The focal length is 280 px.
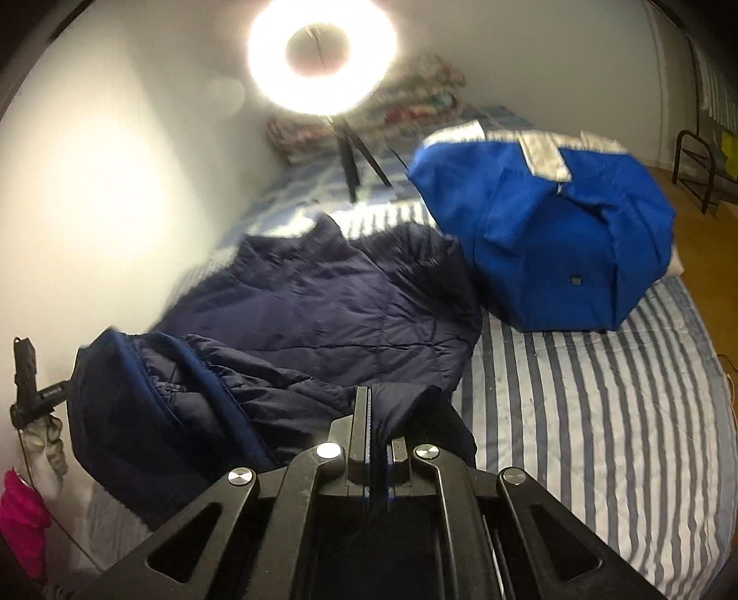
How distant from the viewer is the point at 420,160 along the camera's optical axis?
0.975 ft

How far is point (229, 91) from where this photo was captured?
650 millimetres

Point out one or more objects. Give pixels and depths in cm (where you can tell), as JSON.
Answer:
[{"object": "tripod", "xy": [323, 56]}, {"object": "bed", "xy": [600, 416], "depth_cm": 16.8}]

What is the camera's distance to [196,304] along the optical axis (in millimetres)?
429

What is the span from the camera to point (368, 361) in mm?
262

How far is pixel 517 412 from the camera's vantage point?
202 millimetres

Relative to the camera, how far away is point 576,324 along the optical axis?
21.7cm

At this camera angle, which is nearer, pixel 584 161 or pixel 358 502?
pixel 358 502

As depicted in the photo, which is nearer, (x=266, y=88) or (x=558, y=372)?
(x=558, y=372)

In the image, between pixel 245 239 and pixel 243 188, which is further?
pixel 243 188

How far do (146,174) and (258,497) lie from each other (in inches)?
28.17

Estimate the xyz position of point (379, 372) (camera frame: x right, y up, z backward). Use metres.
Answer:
(0.008, -0.050, -0.250)

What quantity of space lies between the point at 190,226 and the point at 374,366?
62.2 centimetres

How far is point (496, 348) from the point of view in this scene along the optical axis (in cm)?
24.6

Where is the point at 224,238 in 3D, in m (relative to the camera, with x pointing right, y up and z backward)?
(-0.406, 0.215, -0.696)

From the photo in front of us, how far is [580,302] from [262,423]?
0.286 m

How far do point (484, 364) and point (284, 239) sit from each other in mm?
380

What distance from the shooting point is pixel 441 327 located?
256mm
